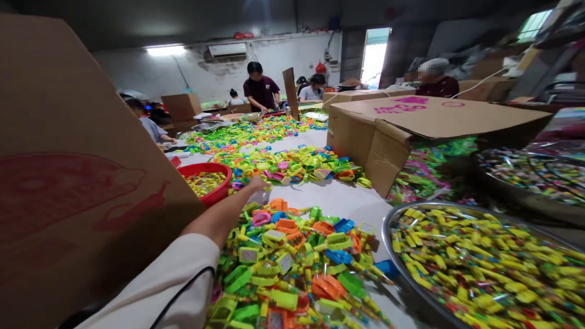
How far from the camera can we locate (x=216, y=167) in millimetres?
784

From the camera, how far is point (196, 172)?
31.34 inches

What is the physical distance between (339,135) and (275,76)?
480.2cm

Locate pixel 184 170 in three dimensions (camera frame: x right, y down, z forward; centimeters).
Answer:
(-53.3, 3.8, 78.9)

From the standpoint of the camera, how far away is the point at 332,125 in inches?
33.54

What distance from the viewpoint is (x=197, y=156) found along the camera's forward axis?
3.743 ft

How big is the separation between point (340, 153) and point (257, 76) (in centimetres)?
171.4

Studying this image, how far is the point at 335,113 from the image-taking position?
789mm

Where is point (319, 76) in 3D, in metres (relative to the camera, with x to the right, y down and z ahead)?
(0.377, -1.640, 2.238)

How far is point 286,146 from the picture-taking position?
1.14 meters

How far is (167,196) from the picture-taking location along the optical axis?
436 mm

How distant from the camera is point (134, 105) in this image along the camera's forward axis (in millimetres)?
1069

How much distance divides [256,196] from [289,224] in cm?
28.9

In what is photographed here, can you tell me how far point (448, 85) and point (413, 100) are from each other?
1254 mm

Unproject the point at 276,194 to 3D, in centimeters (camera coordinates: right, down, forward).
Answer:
(-6.6, 16.5, 69.8)

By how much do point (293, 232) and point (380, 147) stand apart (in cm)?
45.3

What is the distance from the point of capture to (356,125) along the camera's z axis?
0.69 meters
